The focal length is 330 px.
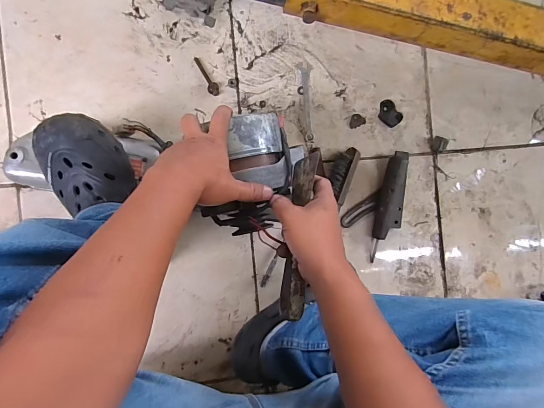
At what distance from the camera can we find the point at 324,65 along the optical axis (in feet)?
2.163

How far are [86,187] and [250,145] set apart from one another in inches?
9.48

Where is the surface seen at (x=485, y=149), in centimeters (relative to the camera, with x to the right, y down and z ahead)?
(46.8, -12.0, 71.7)

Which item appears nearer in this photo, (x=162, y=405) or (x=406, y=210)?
(x=162, y=405)

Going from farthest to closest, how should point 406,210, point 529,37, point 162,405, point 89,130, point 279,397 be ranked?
point 406,210 → point 529,37 → point 89,130 → point 279,397 → point 162,405

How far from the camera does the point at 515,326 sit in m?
0.323

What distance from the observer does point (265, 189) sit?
1.322 feet

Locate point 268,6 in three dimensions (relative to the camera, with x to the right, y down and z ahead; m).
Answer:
(-0.007, -0.385, 0.637)

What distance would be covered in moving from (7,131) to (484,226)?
37.86 inches

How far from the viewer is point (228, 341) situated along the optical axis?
0.637 m

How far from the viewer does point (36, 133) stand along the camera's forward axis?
17.14 inches

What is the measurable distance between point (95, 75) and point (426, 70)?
65.7 cm

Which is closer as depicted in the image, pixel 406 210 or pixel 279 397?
pixel 279 397

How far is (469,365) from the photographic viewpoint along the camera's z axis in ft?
1.046

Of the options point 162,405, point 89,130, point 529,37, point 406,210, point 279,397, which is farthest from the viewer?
point 406,210

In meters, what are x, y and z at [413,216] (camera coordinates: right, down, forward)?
(0.301, 0.027, 0.694)

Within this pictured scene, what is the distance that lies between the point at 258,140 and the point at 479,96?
0.575 meters

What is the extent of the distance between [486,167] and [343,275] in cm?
59.2

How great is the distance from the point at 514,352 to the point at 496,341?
0.016 meters

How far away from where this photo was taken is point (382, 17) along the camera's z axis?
0.514 meters

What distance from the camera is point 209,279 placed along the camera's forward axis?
0.633 metres

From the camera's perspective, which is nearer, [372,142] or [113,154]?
[113,154]

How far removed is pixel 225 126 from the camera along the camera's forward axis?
0.398 m
